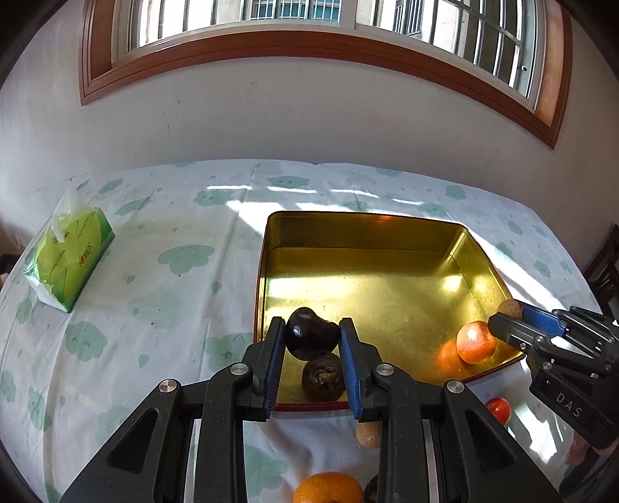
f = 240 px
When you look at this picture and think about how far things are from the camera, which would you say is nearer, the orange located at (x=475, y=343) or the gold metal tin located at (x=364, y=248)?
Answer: orange
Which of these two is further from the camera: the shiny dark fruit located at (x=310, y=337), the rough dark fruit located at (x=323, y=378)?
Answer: rough dark fruit
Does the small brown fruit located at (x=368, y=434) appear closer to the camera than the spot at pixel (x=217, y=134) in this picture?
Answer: yes
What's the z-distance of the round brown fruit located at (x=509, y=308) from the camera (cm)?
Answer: 13.3
